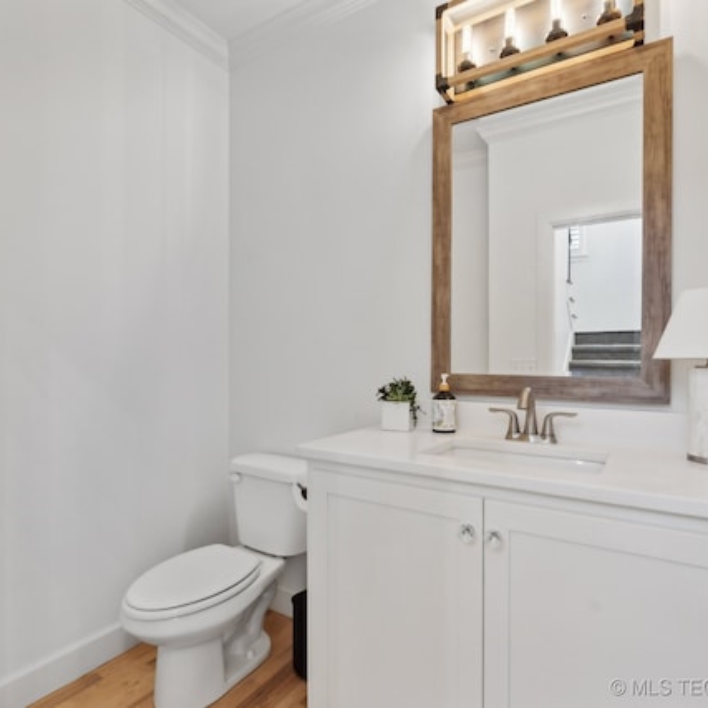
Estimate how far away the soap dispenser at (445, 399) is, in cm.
158.2
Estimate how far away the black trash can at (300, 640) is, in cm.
168.4
